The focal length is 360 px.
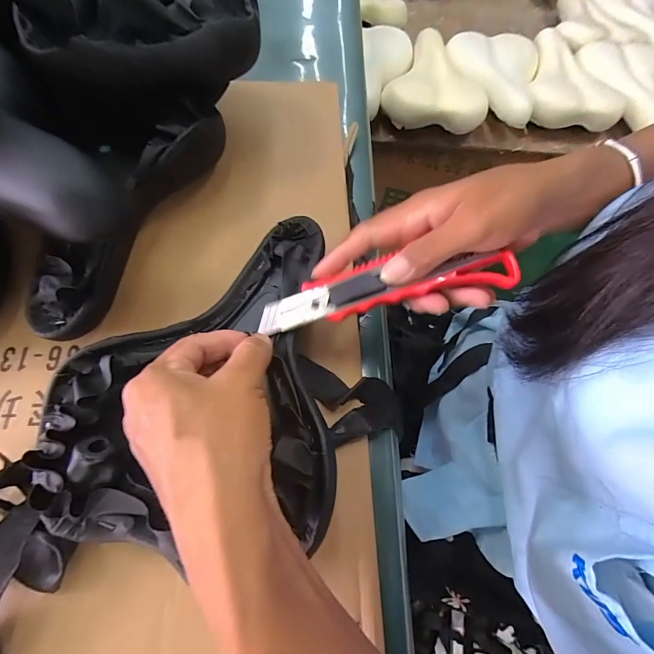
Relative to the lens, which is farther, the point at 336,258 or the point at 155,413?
the point at 336,258

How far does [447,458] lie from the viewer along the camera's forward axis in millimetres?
376

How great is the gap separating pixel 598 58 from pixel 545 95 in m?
0.198

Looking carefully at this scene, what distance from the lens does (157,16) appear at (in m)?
0.255

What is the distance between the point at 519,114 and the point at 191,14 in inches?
23.01

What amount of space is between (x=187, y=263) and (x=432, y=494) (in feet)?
1.078

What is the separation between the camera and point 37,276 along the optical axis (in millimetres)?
252

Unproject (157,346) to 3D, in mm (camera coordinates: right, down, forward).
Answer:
(-107, 12, 225)

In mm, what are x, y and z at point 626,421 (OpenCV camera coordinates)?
(135, 43, 161)

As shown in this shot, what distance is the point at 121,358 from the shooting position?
0.705 ft

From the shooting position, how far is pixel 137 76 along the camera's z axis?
26.6 centimetres

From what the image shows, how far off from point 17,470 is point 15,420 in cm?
4.2

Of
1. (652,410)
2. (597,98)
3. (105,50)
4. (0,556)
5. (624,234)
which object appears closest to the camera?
(652,410)

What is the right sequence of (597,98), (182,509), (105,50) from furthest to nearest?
(597,98), (105,50), (182,509)

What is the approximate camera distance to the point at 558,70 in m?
0.669

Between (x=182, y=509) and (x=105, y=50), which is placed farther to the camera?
(x=105, y=50)

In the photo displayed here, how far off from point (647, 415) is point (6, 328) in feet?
1.339

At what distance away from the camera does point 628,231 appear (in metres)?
0.173

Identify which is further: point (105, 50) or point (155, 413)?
point (105, 50)

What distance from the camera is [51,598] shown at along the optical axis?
21.1 centimetres

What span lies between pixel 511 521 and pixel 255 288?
10.15 inches

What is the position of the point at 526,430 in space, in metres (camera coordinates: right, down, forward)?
(0.142, 0.074, 0.254)

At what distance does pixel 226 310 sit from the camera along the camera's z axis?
0.248 metres
